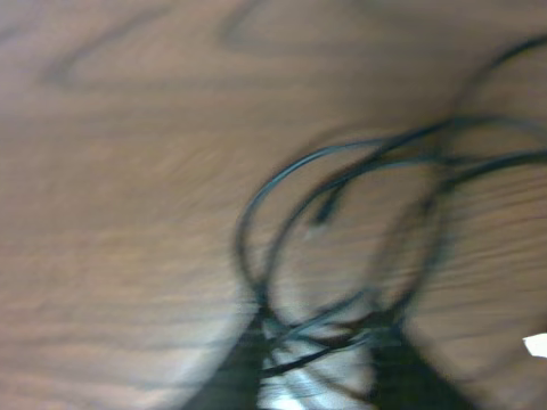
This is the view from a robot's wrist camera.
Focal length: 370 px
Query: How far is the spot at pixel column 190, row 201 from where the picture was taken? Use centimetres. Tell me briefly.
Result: The z-distance from the camera to the spot at pixel column 190, row 201 is 26.1cm.
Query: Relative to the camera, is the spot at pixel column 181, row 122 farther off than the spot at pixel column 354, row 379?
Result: Yes.
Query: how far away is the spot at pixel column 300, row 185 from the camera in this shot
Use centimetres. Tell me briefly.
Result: The spot at pixel column 300, row 185 lies at roughly 24.6cm from the camera.
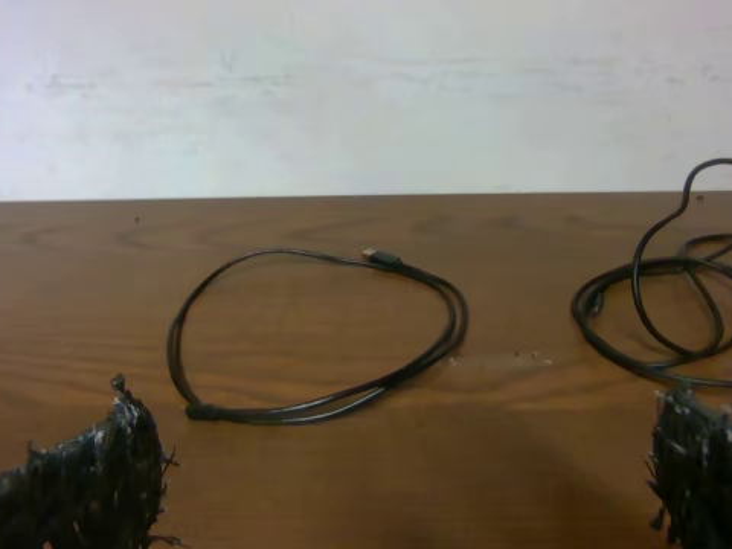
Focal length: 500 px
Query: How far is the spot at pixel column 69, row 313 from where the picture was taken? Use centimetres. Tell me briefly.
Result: The z-distance from the camera to the spot at pixel column 69, row 313 is 45.5cm.
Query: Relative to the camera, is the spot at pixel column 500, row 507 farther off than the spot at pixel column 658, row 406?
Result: No.
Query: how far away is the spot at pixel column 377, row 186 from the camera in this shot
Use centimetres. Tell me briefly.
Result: The spot at pixel column 377, row 186 lies at roughly 61.2cm from the camera.
